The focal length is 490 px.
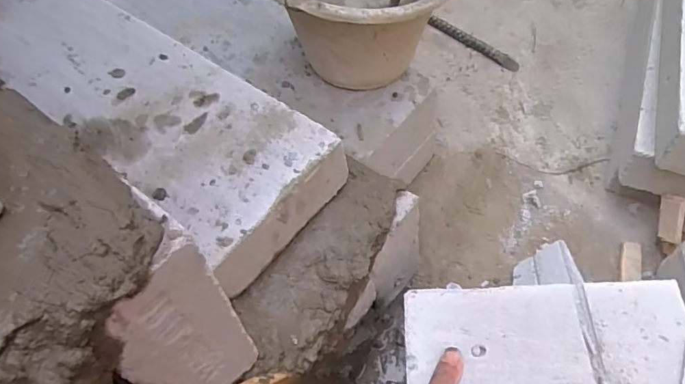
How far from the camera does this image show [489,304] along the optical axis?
524 mm

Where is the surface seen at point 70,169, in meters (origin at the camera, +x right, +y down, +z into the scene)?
(-0.156, -0.013, 0.291)

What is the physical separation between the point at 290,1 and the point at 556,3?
2.536 ft

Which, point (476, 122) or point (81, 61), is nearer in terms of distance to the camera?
point (81, 61)

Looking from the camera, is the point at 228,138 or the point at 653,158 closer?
the point at 228,138

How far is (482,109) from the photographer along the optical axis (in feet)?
2.979

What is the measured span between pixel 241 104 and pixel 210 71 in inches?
2.82

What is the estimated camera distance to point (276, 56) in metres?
0.787

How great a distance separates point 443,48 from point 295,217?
66.3cm

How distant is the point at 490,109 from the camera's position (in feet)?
2.968

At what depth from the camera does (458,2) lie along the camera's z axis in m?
1.090

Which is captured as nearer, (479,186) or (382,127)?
(382,127)

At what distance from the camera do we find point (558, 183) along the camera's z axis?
2.620ft

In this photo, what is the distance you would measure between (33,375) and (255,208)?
24.7cm

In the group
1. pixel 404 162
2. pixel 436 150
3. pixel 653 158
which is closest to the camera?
pixel 653 158

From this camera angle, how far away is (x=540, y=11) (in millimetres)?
1068

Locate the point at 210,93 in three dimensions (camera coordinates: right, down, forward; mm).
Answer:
(-150, -113, 566)

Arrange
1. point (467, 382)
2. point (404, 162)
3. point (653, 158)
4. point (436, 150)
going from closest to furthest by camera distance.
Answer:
1. point (467, 382)
2. point (653, 158)
3. point (404, 162)
4. point (436, 150)

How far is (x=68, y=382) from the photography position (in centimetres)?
25.6

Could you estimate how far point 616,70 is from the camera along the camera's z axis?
923 mm

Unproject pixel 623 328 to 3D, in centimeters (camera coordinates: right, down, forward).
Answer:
(28.6, 13.9, 48.9)

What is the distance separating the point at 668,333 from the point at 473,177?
0.396 meters

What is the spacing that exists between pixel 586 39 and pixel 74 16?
3.067 ft
